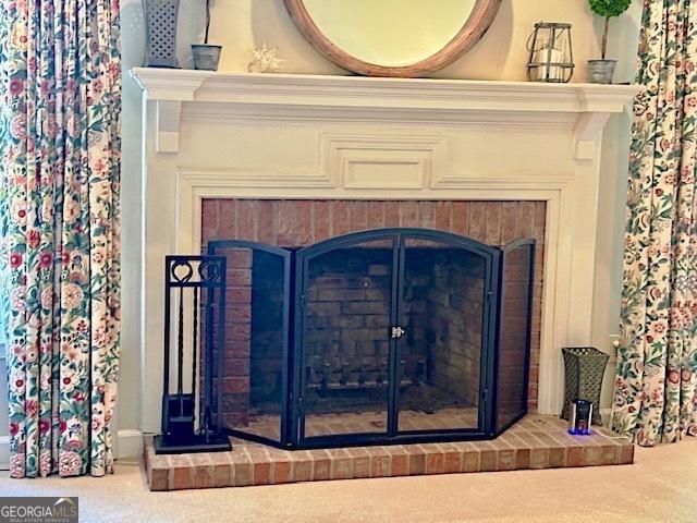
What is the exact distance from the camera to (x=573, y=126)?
14.9 feet

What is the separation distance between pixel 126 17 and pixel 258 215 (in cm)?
94

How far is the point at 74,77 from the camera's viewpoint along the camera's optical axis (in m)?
3.89

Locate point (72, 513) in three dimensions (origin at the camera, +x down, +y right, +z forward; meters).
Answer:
(0.90, -0.99, 3.64)

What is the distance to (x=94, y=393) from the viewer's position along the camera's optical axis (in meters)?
4.01

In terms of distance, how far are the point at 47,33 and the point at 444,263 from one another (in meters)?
1.86

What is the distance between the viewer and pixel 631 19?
15.1ft

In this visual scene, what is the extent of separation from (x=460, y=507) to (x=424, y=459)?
0.37m

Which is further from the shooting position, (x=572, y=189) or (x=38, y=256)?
(x=572, y=189)

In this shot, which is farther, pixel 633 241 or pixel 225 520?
pixel 633 241

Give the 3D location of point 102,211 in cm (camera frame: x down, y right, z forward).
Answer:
(-19, -95, 394)

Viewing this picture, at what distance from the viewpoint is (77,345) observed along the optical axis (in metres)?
3.98

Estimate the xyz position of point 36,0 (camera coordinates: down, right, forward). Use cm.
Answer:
(-98, -117, 380)

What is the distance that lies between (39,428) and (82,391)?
8.7 inches

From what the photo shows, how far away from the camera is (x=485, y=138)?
444 cm

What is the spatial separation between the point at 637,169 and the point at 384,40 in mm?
1297

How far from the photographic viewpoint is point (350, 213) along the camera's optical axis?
4320mm

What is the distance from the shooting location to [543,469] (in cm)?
429

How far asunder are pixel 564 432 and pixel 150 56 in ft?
7.77

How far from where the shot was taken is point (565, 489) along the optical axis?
4.05m

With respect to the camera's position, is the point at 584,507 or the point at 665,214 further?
the point at 665,214
